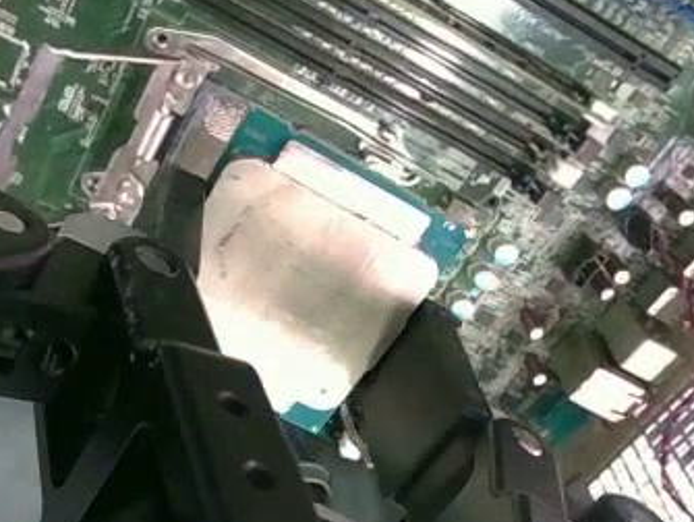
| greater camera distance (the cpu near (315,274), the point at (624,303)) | The point at (624,303) |
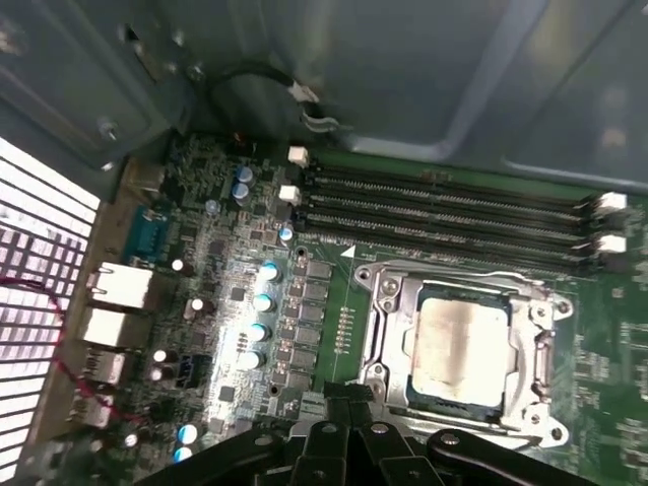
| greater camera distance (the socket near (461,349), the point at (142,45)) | The socket near (461,349) |
